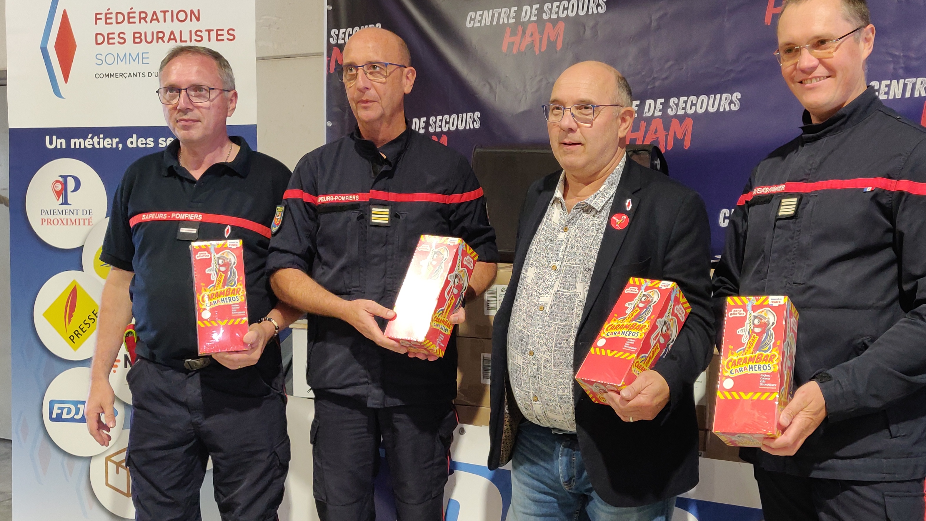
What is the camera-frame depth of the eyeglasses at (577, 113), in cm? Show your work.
Edges: (548, 103), (622, 106)
Real size across the line of sight ≈ 16.8 cm
Size in the image = √((622 - 548)² + (106 - 103)²) = 74 px
Focal length ≈ 980 px
Distance from the camera = focal length × real size / size in the image = 980 × 16.8 / 74 = 222.5 cm
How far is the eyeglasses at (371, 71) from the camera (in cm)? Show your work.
Edges: (341, 69), (407, 66)
Real size across the line of sight ≈ 16.5 cm
Size in the image = √((407 - 341)² + (69 - 66)²) = 66 px
Distance from the camera = focal length × real size / size in the image = 980 × 16.5 / 66 = 245.0 cm
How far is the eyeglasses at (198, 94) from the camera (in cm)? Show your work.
Edges: (156, 93), (231, 90)
Real size across the line of sight ≈ 18.8 cm
Size in the image = √((231 - 156)² + (93 - 90)²) = 75 px
Distance from the camera = focal length × real size / size in the image = 980 × 18.8 / 75 = 245.7 cm
